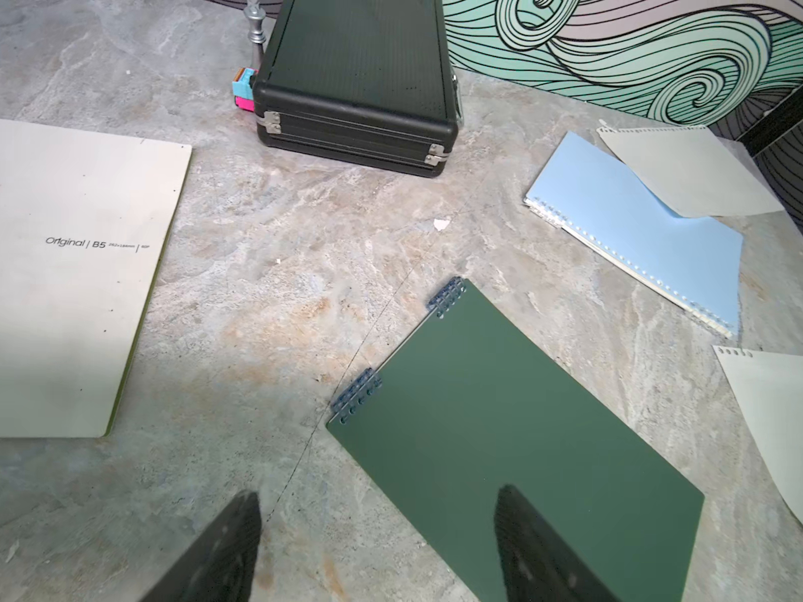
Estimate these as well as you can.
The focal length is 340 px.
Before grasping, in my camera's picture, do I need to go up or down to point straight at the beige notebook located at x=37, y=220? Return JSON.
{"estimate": "up"}
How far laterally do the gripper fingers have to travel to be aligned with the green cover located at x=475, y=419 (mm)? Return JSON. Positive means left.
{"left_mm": -80}
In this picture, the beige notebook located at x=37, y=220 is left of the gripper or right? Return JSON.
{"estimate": "left"}
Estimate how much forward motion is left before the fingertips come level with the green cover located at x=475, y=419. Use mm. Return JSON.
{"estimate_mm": 144}
